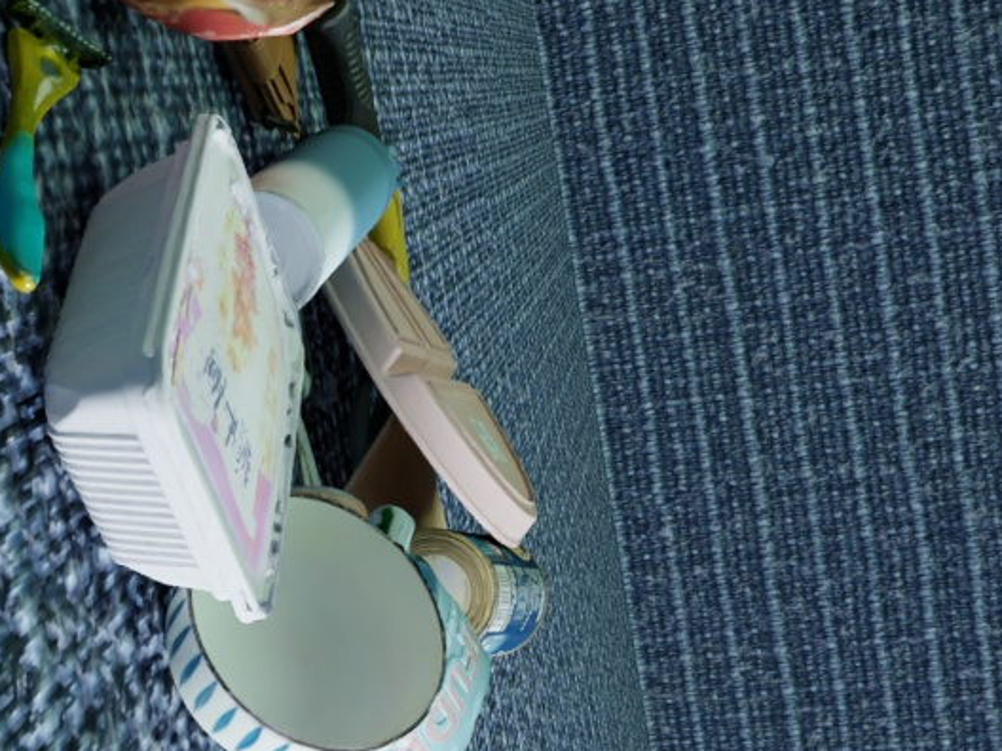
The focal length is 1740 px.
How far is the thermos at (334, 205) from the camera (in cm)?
90.9
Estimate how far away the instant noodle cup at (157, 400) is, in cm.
67.7
